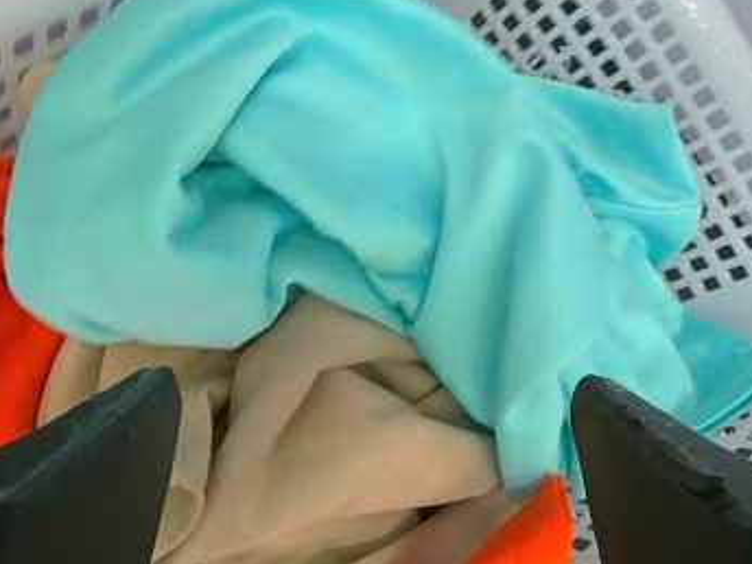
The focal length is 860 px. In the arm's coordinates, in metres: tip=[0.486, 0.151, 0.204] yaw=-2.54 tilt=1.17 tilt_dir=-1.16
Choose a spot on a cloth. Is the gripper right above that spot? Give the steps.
Cloth: pixel (259, 138)
Going straight down, the gripper lands at: (229, 449)
Offset right in the image ≈ -0.004 m
Offset up in the image ≈ 0.081 m
Image right, in the arm's axes = (cos(yaw), sin(yaw)) = (cos(-2.54), sin(-2.54)) = (-0.824, -0.566)
Image up, in the arm's axes = (-sin(yaw), cos(yaw)) = (0.566, -0.824)
Move = offset right × image right + offset up × image up = -0.004 × (-0.824, -0.566) + 0.081 × (0.566, -0.824) = (0.049, -0.064) m
Target = tip + move = (0.486, 0.151) + (0.049, -0.064) = (0.535, 0.087) m
Distance to move = √(0.049² + (-0.064)²) = 0.081 m
Lined up (within 0.02 m)? 0.081 ≥ 0.02, so no
